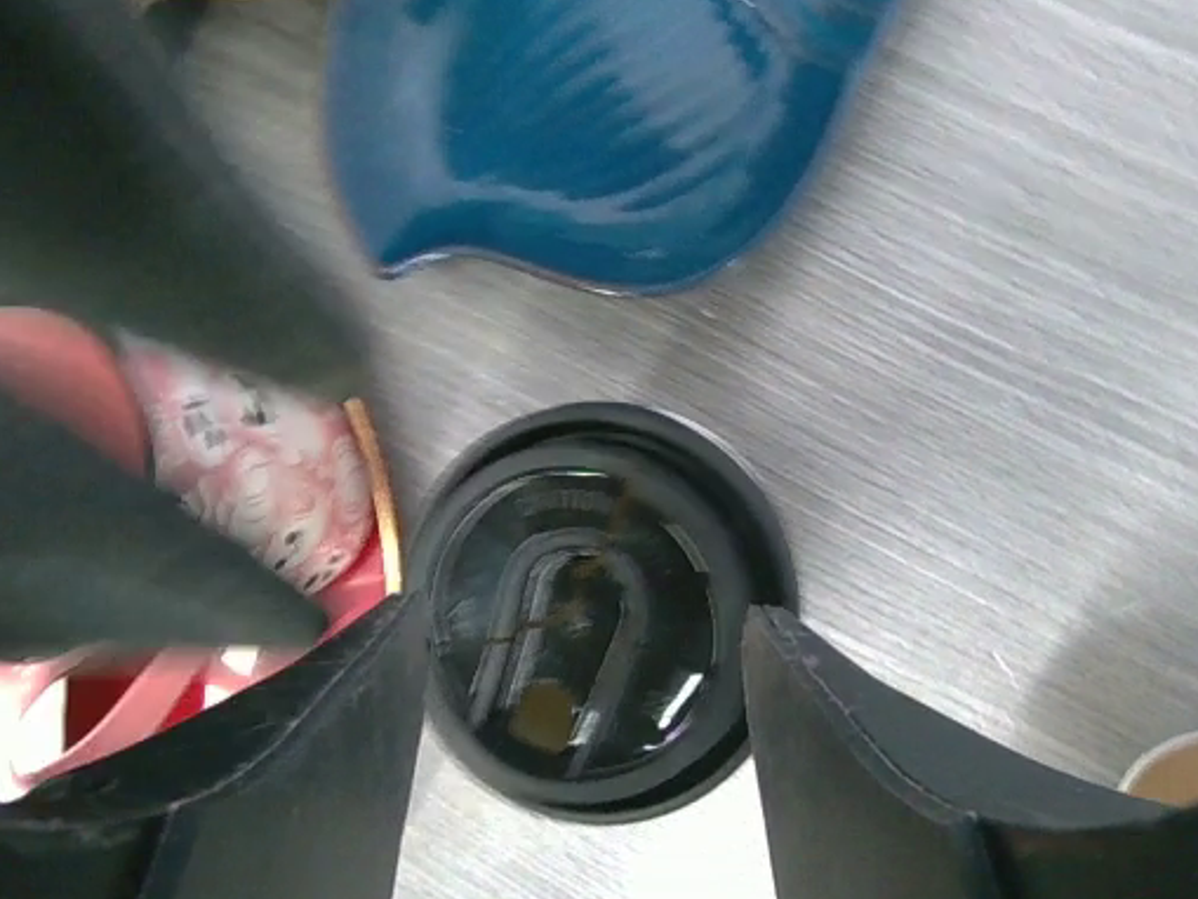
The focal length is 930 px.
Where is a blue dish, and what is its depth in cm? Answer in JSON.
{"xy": [599, 121], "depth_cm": 29.3}
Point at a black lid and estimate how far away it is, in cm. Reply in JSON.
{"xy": [599, 549], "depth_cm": 18.4}
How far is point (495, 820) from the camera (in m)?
0.321
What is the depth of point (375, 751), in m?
0.115
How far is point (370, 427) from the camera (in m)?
0.298
